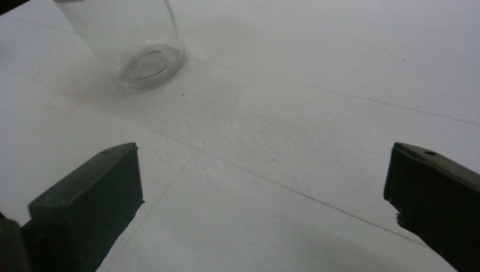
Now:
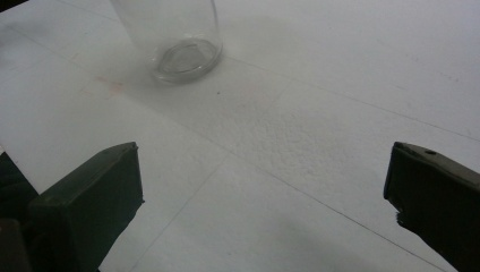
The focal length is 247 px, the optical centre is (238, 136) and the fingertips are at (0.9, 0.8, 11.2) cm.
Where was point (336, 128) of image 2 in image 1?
[297, 115]
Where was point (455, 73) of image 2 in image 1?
[403, 53]
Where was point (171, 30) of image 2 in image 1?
[130, 37]
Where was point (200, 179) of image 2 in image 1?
[168, 179]
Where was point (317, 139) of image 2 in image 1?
[279, 128]
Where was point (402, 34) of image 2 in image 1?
[354, 23]
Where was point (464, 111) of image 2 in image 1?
[412, 87]
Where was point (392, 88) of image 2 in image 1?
[347, 73]
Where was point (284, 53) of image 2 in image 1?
[245, 50]
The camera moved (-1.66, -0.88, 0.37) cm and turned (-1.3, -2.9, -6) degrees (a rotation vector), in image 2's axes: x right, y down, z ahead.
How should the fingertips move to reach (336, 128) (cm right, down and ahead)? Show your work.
Match in image 1: (297, 115)
Lens distortion: small
Without the rotation = (297, 115) rotated by (1.3, 2.9, 6) degrees = (313, 116)
Parallax in x = 313 − 336 = -23 px
Pixels from centre = 313 − 238 = 75 px
Depth = (focal length × move right − pixels from centre × move ahead) / parallax = (247 × (-1.66) − 75 × 0.37) / (-23) = (-410.02 − 27.75) / (-23) = -437.77 / (-23) = 19.0 cm
Right of the camera = (x − centre x) × depth / focal length = (336 − 238) × 19.0 / 247 = 7.5 cm
Down from the camera = (y − centre y) × depth / focal length = (128 − 136) × 19.0 / 247 = -0.6 cm
From the fingertips = (right, down, depth) − fingertips = (7.5, -0.6, 19.0) − (0.9, 0.8, 11.2) = (6.6, -1.4, 7.8) cm
Would the fingertips close on that exact spot? no
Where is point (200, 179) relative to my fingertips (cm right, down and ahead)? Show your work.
Match in image 1: (168, 179)
Lens distortion: small
Without the rotation = (168, 179) rotated by (1.3, 2.9, 6) degrees = (178, 166)
Parallax in x = 178 − 200 = -22 px
Pixels from centre = 178 − 238 = -60 px
Depth = (focal length × move right − pixels from centre × move ahead) / parallax = (247 × (-1.66) − (-60) × 0.37) / (-22) = (-410.02 − (-22.2)) / (-22) = -387.82 / (-22) = 17.6 cm
Right of the camera = (x − centre x) × depth / focal length = (200 − 238) × 17.6 / 247 = -2.7 cm
Down from the camera = (y − centre y) × depth / focal length = (179 − 136) × 17.6 / 247 = 3.1 cm
From the fingertips = (right, down, depth) − fingertips = (-2.7, 3.1, 17.6) − (0.9, 0.8, 11.2) = (-3.6, 2.3, 6.4) cm
Would the fingertips close on that exact spot? no
